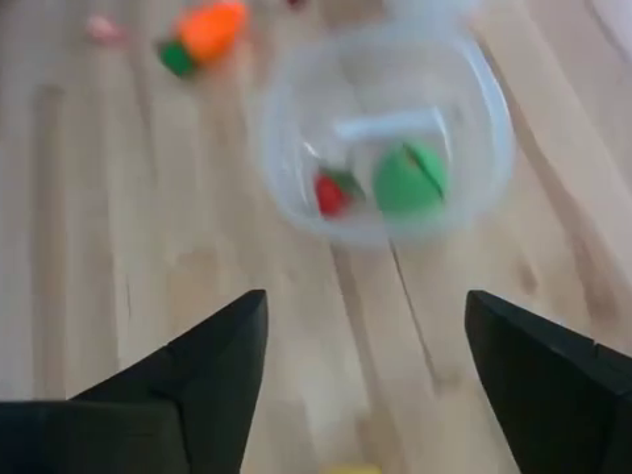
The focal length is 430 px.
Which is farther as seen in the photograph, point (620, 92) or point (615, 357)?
point (620, 92)

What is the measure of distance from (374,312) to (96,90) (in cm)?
35.0

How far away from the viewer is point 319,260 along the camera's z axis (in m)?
0.324

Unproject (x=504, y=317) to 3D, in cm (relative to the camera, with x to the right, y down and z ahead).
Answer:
(3.9, 1.7, 8.7)

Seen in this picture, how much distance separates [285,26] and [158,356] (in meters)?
0.403

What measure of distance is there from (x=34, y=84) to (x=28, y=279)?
0.213 m

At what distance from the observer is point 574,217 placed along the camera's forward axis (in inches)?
11.58

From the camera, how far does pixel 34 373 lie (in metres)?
0.343

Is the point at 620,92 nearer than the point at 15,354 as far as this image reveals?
Yes

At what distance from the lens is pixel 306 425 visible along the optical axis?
28.8 centimetres

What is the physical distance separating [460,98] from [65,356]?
0.375 m

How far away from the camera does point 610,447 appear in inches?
2.31

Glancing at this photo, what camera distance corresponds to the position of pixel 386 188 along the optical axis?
0.261 m

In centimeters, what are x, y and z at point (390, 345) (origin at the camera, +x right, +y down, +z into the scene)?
(5.2, 7.5, 29.3)

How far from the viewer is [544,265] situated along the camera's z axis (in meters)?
0.288

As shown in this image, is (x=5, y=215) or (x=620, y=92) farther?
(x=5, y=215)

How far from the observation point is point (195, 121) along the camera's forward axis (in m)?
0.393
